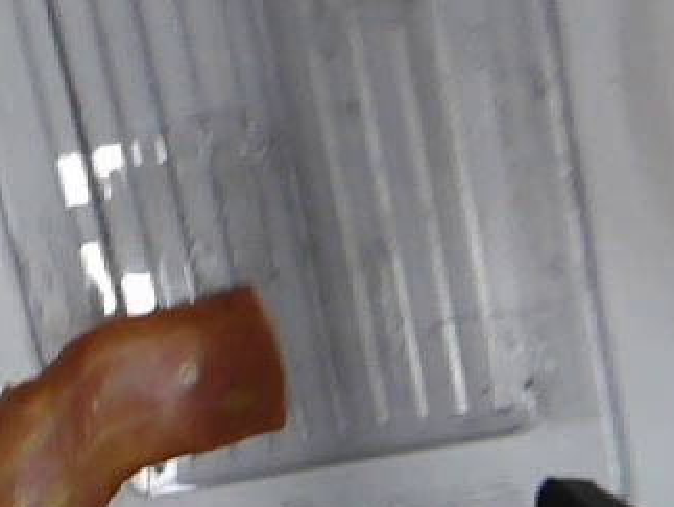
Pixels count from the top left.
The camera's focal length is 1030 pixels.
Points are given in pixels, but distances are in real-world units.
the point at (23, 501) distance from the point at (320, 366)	103mm.
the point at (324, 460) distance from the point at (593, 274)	91mm.
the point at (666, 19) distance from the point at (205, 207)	131mm.
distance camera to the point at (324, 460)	292mm.
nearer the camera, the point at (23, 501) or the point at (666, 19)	The point at (23, 501).
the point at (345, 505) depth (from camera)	295mm.
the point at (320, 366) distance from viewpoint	288mm.
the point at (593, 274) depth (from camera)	294mm.
